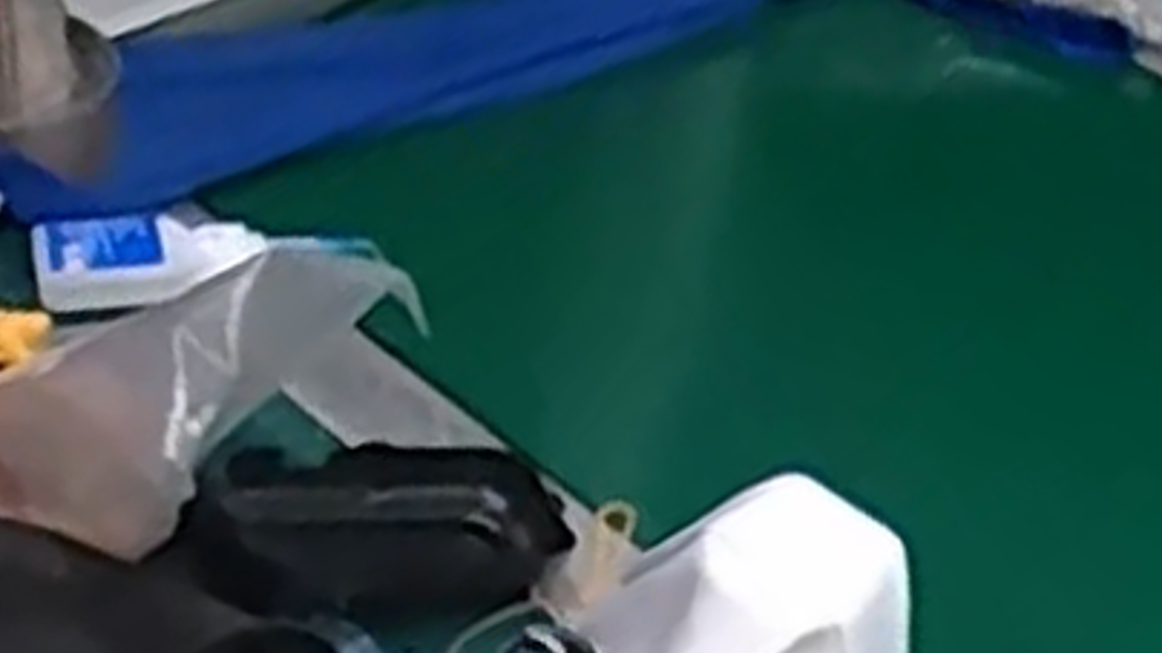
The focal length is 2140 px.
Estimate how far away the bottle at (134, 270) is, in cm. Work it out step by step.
Edges: (31, 262), (268, 243)
Physical size ≈ 8.6 cm
Size in the image = √((268 − 31)² + (262 − 243)²) = 238 px
Distance = focal length × physical size ÷ size in the image = 2140 × 8.6 ÷ 238 = 77.3 cm
